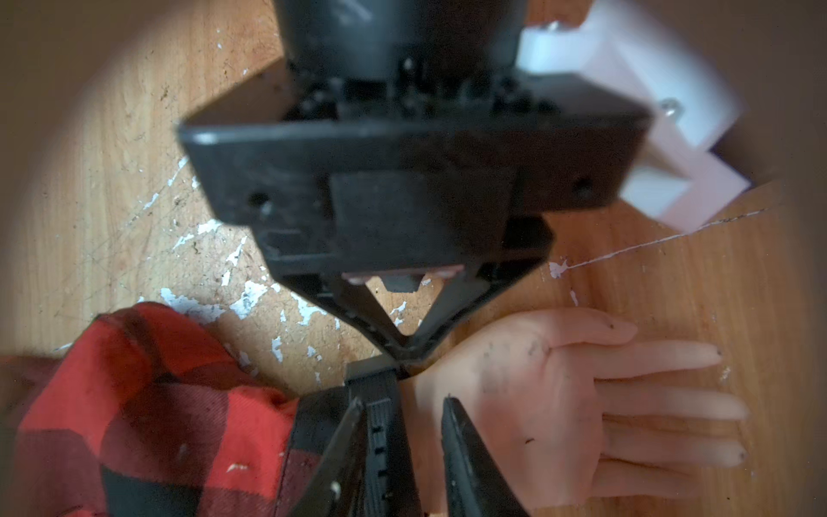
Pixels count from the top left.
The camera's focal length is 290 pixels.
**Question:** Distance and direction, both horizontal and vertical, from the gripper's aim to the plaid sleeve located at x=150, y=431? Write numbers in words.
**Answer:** left: eleven centimetres, down: three centimetres

